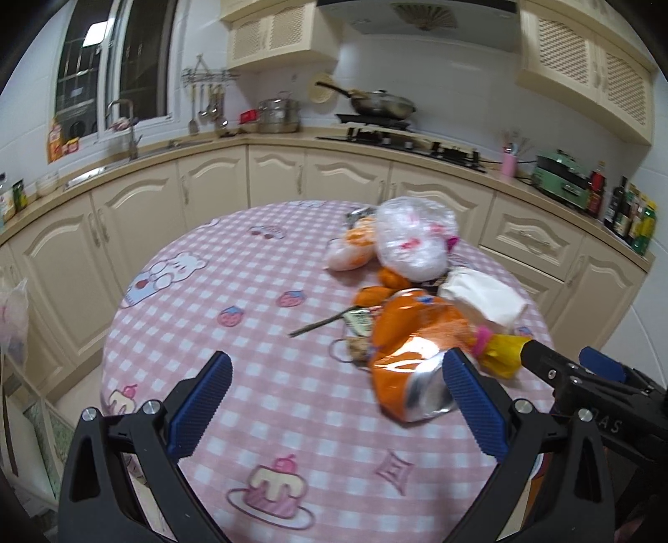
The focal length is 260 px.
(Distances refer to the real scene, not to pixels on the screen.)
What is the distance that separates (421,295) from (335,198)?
96.6 centimetres

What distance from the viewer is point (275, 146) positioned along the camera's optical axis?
111.7 centimetres

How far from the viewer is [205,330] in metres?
0.219

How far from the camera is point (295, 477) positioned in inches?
4.90

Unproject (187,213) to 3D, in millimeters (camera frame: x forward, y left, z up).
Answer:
(1045, 704, 313)

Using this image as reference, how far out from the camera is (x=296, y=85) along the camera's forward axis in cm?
141.3

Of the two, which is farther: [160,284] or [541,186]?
[541,186]

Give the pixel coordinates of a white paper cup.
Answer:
(47, 183)

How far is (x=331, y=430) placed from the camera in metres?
0.155

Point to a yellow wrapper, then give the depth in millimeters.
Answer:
(501,351), 183 millimeters

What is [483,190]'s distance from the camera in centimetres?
75.6

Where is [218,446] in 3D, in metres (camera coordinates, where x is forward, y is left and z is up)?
(0.133, 0.079, -0.113)

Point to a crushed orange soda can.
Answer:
(413, 347)

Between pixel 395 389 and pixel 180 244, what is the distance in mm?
366

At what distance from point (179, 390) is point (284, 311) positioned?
178mm

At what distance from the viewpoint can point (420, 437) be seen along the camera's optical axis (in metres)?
0.151

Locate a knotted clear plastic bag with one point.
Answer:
(413, 238)

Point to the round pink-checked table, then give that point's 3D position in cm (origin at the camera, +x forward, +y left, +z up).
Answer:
(251, 293), at (27.2, 9.3, -1.5)

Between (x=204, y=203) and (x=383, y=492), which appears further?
(x=204, y=203)

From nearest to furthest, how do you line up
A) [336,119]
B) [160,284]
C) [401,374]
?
[401,374]
[160,284]
[336,119]

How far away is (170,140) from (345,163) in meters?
1.144

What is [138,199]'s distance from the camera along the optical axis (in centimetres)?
79.0
